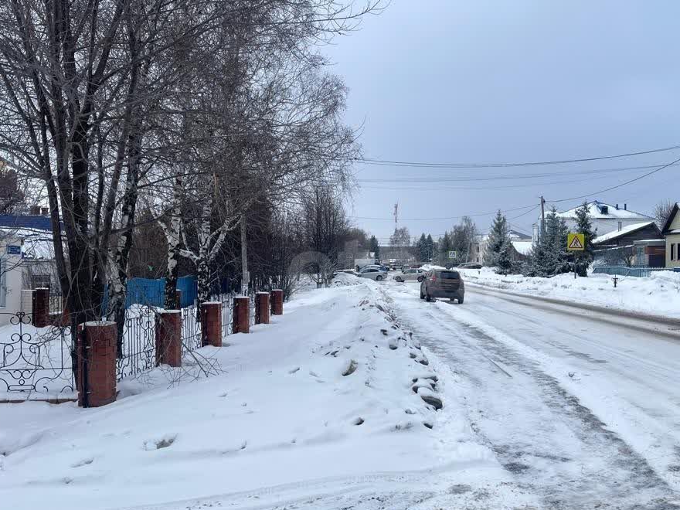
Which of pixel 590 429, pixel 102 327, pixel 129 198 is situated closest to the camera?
pixel 590 429

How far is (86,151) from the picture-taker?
7.77 metres

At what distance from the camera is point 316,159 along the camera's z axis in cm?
990

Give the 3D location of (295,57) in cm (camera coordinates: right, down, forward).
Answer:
(-59, -269, 877)

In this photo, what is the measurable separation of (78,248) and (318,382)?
135 inches

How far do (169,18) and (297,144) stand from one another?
226 centimetres

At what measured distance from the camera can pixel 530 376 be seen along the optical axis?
30.1 ft

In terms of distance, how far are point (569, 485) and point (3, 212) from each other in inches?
361

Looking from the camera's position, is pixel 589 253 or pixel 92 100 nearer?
pixel 92 100

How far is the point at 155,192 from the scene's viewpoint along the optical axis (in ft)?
29.3

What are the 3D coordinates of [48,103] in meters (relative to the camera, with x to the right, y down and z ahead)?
(-3.29, -1.72, 7.57)

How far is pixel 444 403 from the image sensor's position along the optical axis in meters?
7.46

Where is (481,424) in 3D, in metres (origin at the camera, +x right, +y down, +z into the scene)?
(1.49, 1.79, 6.63)

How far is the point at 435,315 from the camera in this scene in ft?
66.3

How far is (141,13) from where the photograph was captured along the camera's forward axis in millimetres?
7476

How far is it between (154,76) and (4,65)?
5.90 feet

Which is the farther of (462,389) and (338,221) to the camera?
(338,221)

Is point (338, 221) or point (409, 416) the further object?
point (338, 221)

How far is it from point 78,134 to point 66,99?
0.51 metres

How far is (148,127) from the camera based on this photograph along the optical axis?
7.89 m

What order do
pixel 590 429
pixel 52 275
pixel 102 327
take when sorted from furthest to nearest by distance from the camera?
pixel 52 275
pixel 102 327
pixel 590 429

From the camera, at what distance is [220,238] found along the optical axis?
18.5 metres

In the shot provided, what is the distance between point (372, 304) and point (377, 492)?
1713 cm
